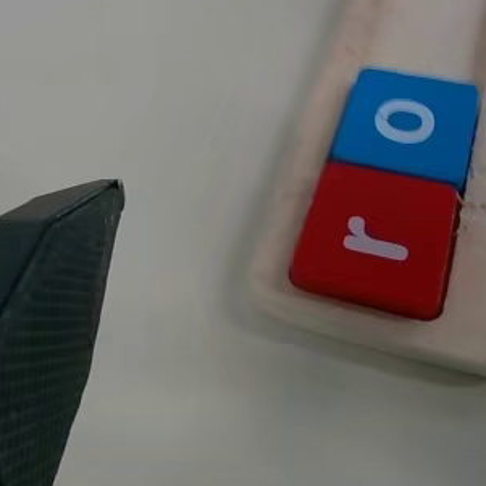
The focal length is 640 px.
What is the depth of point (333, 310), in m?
0.134
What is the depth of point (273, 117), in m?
0.171
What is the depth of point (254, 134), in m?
0.168
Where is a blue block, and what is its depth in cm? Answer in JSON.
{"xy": [407, 123], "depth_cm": 15.1}
